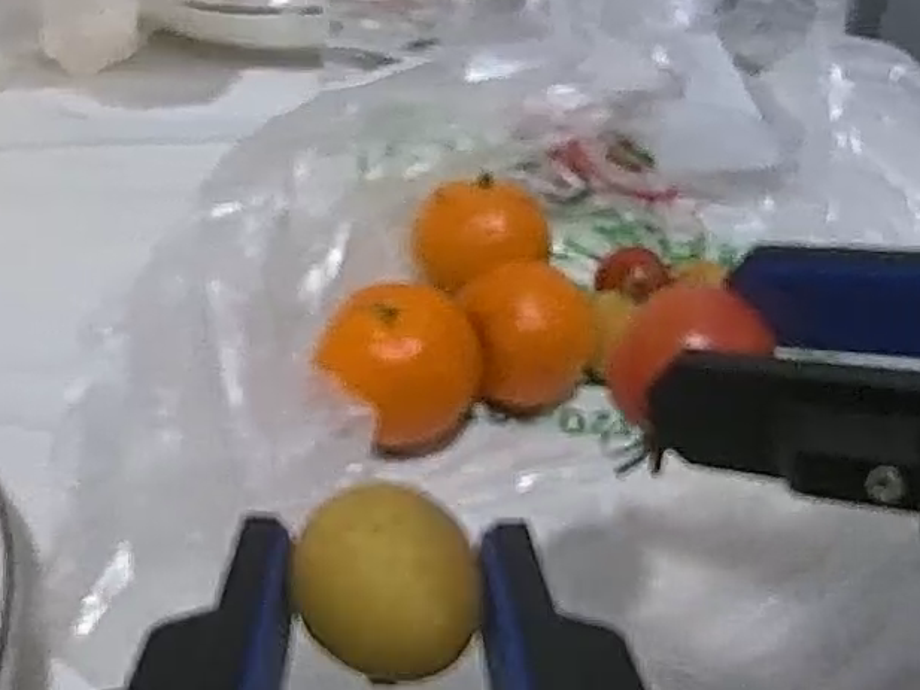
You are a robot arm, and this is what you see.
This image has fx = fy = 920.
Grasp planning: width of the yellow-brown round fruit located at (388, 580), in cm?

2.3

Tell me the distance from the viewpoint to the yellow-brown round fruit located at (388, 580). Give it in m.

0.106

